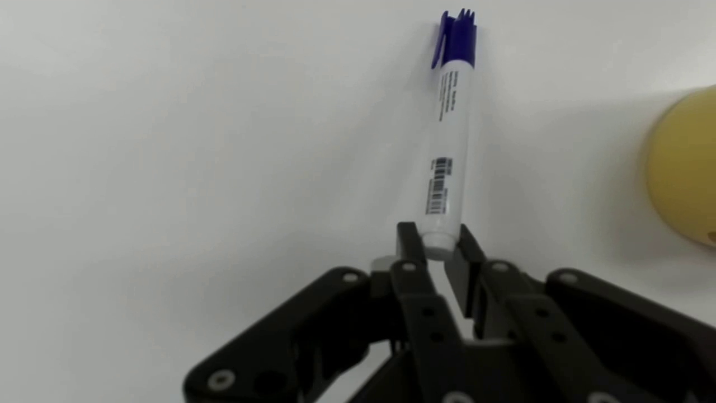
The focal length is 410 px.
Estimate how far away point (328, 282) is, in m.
0.119
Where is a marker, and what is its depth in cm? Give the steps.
Pixel: (450, 140)
Edge pixels: (430, 132), (468, 136)
Apparent size = √((468 - 430)² + (136 - 132)²) = 38 px
Physical size ≈ 1.6 cm
Depth = focal length · physical size / apparent size = 410 · 1.6 / 38 = 17.3 cm
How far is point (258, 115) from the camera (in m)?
0.227
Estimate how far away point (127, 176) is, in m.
0.232
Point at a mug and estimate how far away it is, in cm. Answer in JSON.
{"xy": [691, 173], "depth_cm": 19.9}
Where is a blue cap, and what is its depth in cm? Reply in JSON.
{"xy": [462, 41], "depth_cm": 19.1}
